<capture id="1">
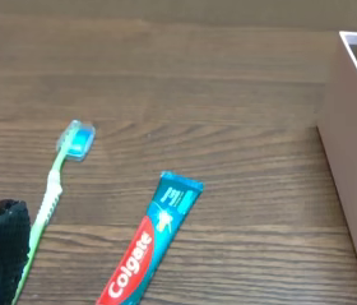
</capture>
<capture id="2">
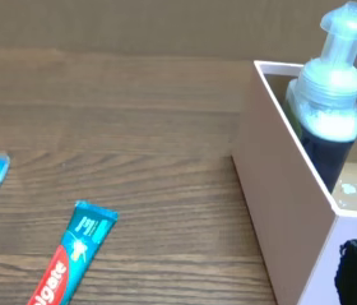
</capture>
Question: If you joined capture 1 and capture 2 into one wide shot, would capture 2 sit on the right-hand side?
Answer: Yes.

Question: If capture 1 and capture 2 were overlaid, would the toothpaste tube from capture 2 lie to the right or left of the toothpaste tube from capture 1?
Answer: Left.

